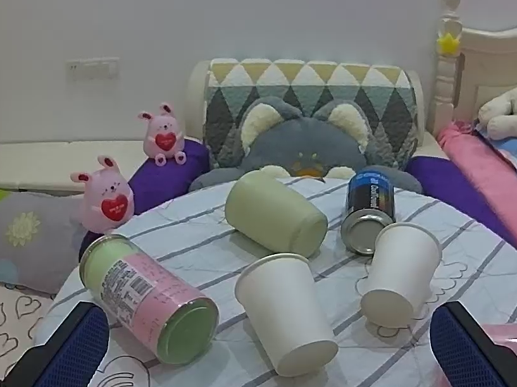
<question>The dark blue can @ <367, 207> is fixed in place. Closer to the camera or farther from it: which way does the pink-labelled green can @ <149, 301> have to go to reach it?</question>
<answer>farther</answer>
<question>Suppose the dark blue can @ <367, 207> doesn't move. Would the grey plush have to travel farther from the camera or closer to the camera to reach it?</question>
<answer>closer</answer>
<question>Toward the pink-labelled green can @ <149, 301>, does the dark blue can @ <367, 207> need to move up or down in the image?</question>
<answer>down</answer>
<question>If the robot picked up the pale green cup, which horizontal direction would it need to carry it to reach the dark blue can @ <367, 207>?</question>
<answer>right</answer>
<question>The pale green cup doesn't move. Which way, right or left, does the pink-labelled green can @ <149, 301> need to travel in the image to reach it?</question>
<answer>right</answer>
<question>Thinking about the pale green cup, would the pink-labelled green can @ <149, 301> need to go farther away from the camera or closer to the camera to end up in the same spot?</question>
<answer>farther</answer>
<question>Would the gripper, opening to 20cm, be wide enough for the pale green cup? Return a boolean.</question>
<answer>true</answer>
